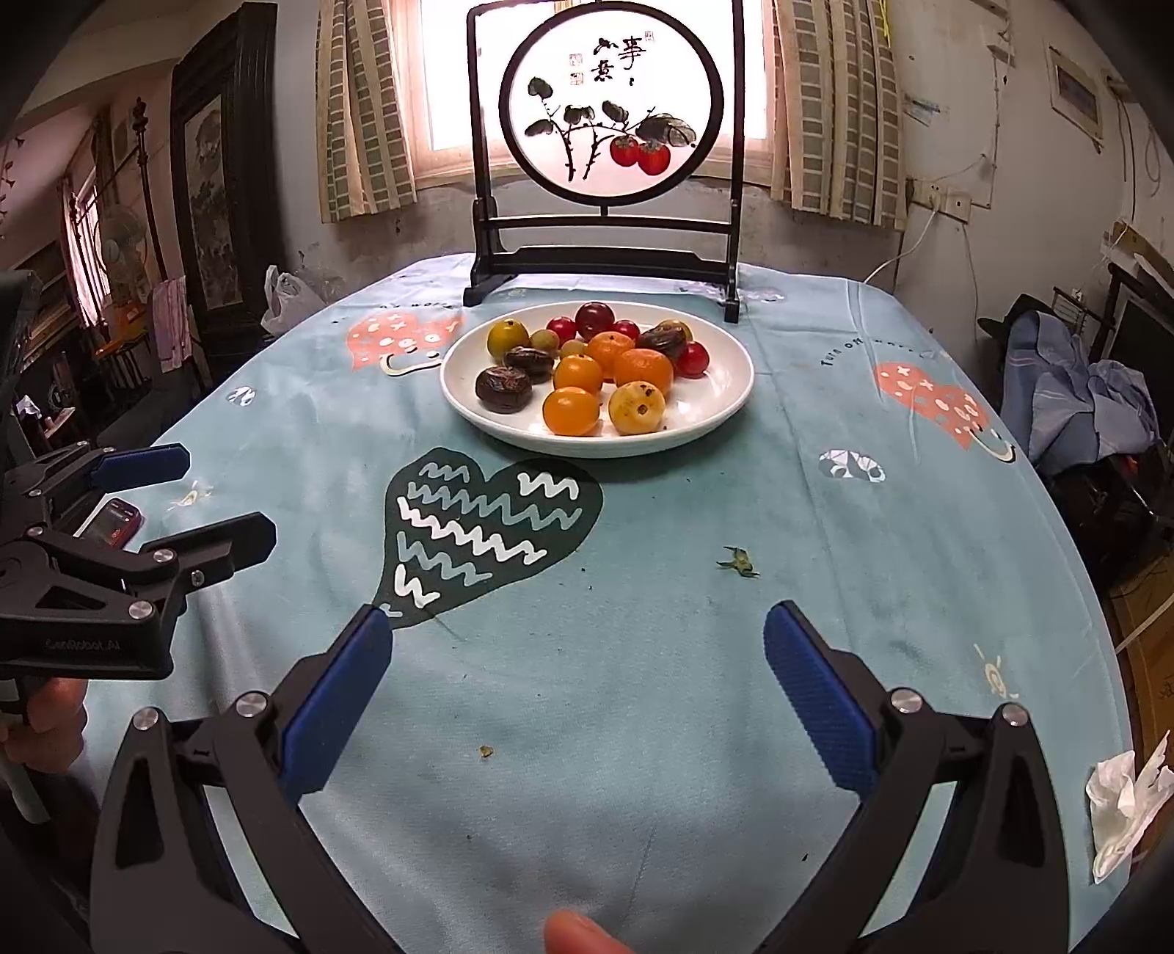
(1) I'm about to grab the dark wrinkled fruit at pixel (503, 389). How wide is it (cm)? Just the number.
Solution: 4.3
